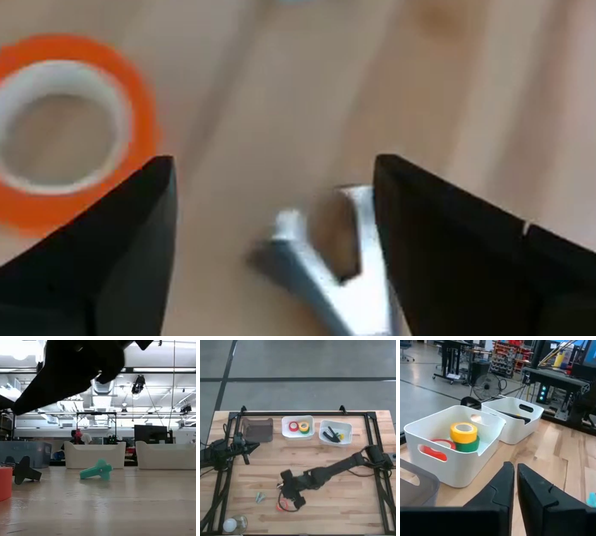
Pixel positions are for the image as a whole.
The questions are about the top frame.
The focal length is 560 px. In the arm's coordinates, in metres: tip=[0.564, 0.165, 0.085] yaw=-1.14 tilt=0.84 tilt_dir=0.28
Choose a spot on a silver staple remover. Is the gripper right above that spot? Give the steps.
Silver staple remover: at (327, 280)
Going straight down, the gripper lands at: (225, 265)
Error right in the picture ~ 0.032 m
Error up in the picture ~ -0.005 m
Picture right, in the arm's axes = (cos(yaw), sin(yaw)) = (cos(-1.14), sin(-1.14)) = (0.418, -0.909)
Picture up, in the arm's axes = (-sin(yaw), cos(yaw)) = (0.909, 0.418)
Move = error right * picture right + error up * picture up = 0.032 * (0.418, -0.909) + (-0.005) * (0.909, 0.418) = (0.009, -0.031) m
Target = tip + move = (0.564, 0.165) + (0.009, -0.031) = (0.573, 0.134) m
Length of the move = sqrt(0.009**2 + (-0.031)**2) = 0.032 m
Lined up (within 0.02 m)? 0.032 >= 0.02, so no
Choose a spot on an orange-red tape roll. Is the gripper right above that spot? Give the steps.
Orange-red tape roll: at (50, 129)
Going straight down, the gripper lands at: (225, 265)
Error right in the picture ~ -0.061 m
Error up in the picture ~ 0.041 m
Picture right, in the arm's axes = (cos(yaw), sin(yaw)) = (cos(-1.14), sin(-1.14)) = (0.418, -0.909)
Picture up, in the arm's axes = (-sin(yaw), cos(yaw)) = (0.909, 0.418)
Move = error right * picture right + error up * picture up = -0.061 * (0.418, -0.909) + 0.041 * (0.909, 0.418) = (0.012, 0.073) m
Target = tip + move = (0.564, 0.165) + (0.012, 0.073) = (0.576, 0.238) m
Length of the move = sqrt(0.012**2 + 0.073**2) = 0.074 m
Lined up (within 0.02 m)? 0.074 >= 0.02, so no
